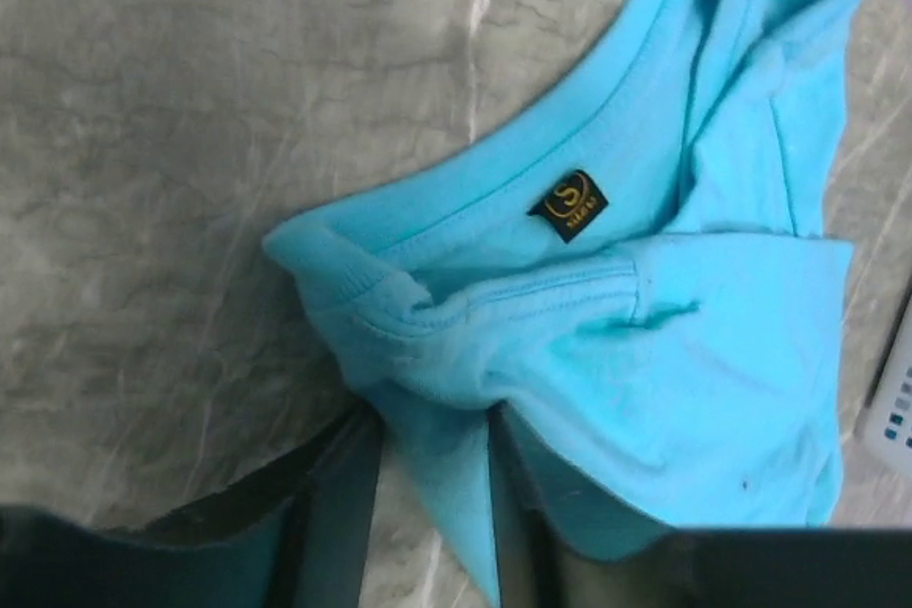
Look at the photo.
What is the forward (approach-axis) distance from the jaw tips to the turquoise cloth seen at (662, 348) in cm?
4.7

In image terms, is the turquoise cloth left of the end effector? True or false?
False.

